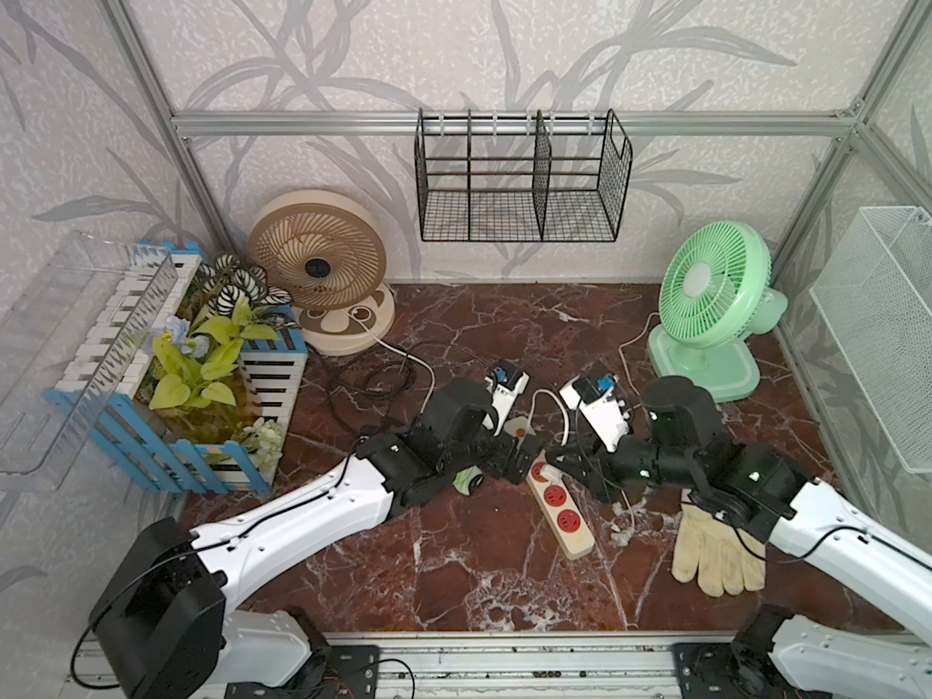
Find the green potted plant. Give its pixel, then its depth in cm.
(193, 360), 81.7 cm
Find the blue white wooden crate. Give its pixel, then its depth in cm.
(176, 388), 74.6 cm
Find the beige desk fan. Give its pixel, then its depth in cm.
(322, 251), 93.6 cm
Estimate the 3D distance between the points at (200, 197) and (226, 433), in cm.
45.8
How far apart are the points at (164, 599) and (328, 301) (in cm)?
63.7
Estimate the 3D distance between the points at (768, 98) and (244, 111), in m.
0.92
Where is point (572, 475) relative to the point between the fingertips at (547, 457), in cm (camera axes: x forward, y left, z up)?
-3.0, -2.7, -1.4
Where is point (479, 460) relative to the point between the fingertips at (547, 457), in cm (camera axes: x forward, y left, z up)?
-1.8, 8.8, 0.0
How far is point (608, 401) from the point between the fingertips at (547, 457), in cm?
12.9
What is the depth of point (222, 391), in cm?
75.7
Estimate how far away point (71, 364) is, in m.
0.75
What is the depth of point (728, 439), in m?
0.57
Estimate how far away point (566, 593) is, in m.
0.82
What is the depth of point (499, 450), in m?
0.71
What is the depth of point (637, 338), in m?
1.12
